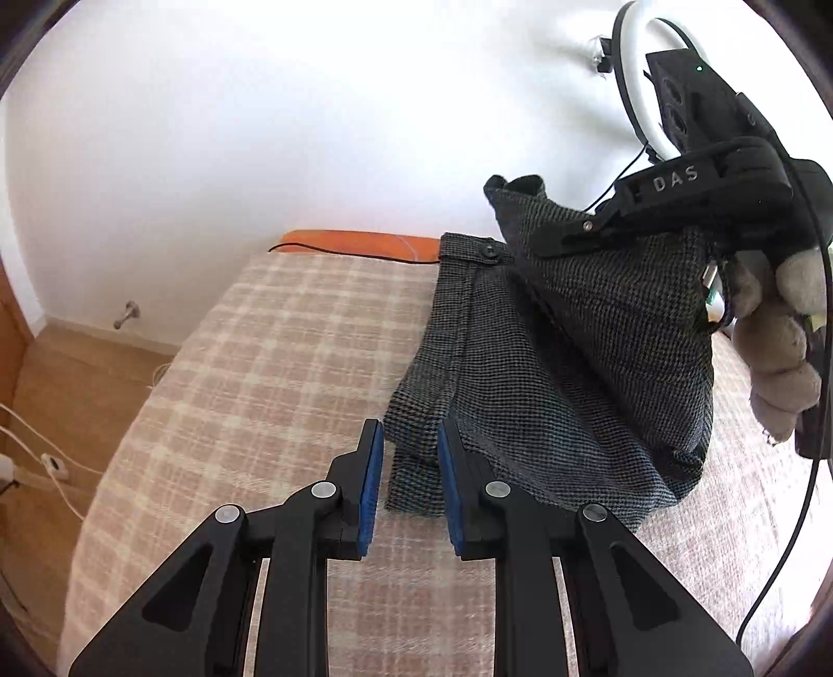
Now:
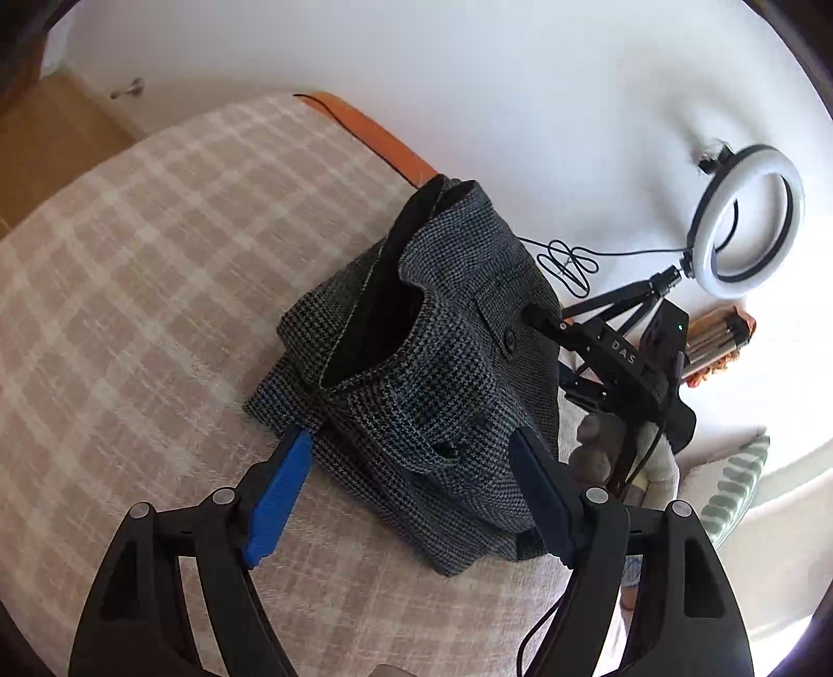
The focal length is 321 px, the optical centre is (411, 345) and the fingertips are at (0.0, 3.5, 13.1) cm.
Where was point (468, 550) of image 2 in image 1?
[628, 520]
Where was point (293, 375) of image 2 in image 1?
[413, 463]
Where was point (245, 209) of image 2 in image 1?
[297, 363]
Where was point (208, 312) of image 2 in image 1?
[317, 455]
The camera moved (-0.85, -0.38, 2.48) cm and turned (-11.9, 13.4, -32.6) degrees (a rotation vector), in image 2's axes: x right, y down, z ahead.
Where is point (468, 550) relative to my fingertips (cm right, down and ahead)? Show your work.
Match in image 1: (628, 520)
Lens distortion: too large to triangulate
Estimated depth ≈ 15.8 cm
Right of the camera ≈ 3.4 cm
Down from the camera ≈ 12.0 cm
Offset = (right, down, depth) − fingertips = (3.4, 12.0, 15.8) − (0.0, 3.5, 13.1) = (3.4, 8.5, 2.7) cm
Is that point where the fingertips would close? no
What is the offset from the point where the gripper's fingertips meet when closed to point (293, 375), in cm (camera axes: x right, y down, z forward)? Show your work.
Match in image 1: (413, 463)
Lens distortion: too large to triangulate
Estimated depth ≈ 13.3 cm
Right of the camera ≈ -5.1 cm
Down from the camera ≈ 1.3 cm
Offset = (right, down, depth) − fingertips = (-5.1, 1.3, 13.3) − (0.0, 3.5, 13.1) = (-5.1, -2.2, 0.2) cm
Is that point where the fingertips would close? no
